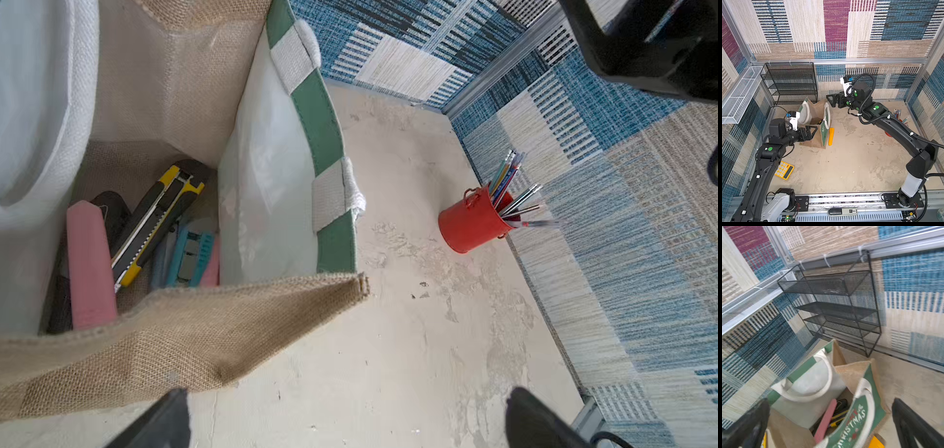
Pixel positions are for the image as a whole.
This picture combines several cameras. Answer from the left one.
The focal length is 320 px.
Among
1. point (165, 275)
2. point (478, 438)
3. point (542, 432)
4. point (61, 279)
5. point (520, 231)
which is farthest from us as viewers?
point (520, 231)

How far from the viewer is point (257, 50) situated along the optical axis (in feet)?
0.846

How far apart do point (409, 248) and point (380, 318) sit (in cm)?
14.6

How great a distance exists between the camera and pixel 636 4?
19.6 cm

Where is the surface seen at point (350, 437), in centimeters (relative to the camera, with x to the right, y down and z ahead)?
(-1.0, 22.7, 37.2)

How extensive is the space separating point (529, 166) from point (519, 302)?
32.3 cm

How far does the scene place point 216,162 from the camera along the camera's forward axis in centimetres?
36.1

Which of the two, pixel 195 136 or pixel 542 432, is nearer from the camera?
pixel 542 432

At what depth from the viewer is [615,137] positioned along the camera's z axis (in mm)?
690

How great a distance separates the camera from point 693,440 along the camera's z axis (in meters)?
0.626

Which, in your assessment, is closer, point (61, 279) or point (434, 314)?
point (61, 279)

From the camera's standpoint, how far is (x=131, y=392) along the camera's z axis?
0.253 meters

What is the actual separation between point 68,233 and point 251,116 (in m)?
0.181

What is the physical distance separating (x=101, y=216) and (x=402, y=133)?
1.873ft

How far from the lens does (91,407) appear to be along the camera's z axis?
244 mm

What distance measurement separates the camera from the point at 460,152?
848 millimetres

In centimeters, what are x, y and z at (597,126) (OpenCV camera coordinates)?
(51.3, -19.9, 71.2)
